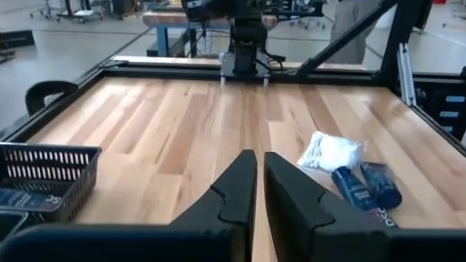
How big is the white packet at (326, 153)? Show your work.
Real span ≈ 7.8 cm
Edge pixels: (306, 148), (358, 161)
Span in pixels = √((358 − 306)² + (161 − 148)²) = 54 px
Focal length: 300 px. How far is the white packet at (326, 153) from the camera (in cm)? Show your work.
Distance from the camera = focal length × real span / span in pixels = 300 × 7.8 / 54 = 43.3 cm
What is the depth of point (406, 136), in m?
0.533
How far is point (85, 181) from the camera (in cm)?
35.6
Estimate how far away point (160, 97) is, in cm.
65.8
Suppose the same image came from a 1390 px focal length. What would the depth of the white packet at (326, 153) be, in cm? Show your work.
Distance from the camera = focal length × real span / span in pixels = 1390 × 7.8 / 54 = 200.8 cm
